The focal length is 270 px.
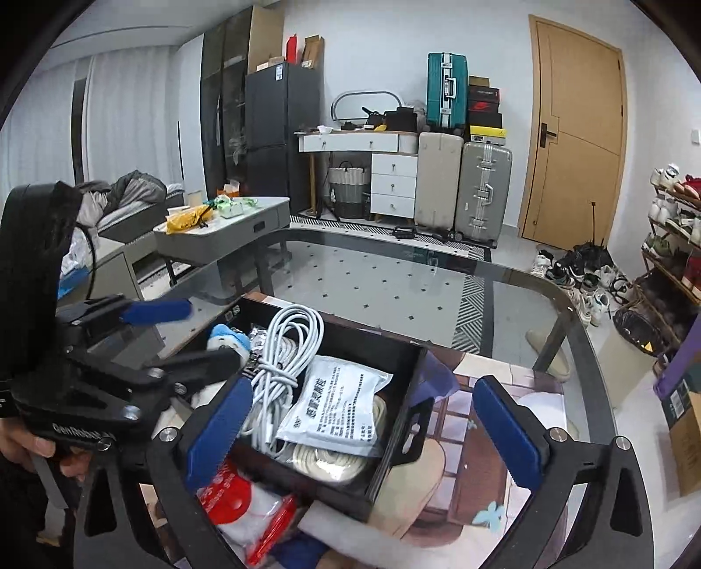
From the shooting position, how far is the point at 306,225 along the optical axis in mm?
2040

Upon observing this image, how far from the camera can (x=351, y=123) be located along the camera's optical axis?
1.745m

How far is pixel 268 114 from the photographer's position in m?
1.784

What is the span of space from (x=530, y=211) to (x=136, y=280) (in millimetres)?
2572

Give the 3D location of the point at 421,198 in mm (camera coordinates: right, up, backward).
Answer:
(415, 755, -1804)

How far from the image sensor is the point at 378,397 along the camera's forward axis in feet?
0.621

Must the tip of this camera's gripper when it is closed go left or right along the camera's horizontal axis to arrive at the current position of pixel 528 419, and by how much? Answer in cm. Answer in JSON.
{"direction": "right", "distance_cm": 5.4}

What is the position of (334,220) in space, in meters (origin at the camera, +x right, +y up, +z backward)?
(-0.243, 0.693, -2.167)

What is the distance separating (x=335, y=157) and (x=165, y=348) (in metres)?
2.436

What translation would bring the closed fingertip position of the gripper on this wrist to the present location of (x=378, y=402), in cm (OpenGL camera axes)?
(1.0, -3.4, -5.3)

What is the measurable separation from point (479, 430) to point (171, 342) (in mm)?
381

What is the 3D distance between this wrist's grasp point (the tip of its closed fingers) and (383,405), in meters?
0.066

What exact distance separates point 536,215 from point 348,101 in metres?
1.913

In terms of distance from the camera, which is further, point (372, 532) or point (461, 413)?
point (461, 413)

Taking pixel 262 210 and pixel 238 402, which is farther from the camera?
pixel 262 210

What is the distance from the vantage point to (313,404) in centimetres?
17.3

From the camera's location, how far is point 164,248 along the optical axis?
42.32 inches

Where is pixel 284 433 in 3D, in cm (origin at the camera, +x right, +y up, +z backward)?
(-4.9, -8.1, -14.8)

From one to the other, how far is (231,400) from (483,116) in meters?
2.051

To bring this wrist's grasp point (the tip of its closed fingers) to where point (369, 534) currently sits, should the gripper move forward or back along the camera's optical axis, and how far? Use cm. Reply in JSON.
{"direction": "back", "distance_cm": 1.9}

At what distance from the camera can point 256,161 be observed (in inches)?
81.90

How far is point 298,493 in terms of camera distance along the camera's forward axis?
0.458 ft

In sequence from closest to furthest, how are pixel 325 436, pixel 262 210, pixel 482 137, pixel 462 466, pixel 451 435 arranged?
pixel 325 436 → pixel 462 466 → pixel 451 435 → pixel 262 210 → pixel 482 137

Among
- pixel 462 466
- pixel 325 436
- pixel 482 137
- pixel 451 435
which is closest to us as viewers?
pixel 325 436

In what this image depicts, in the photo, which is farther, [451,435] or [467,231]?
[467,231]

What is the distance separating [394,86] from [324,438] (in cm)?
247.4

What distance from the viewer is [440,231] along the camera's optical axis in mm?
1880
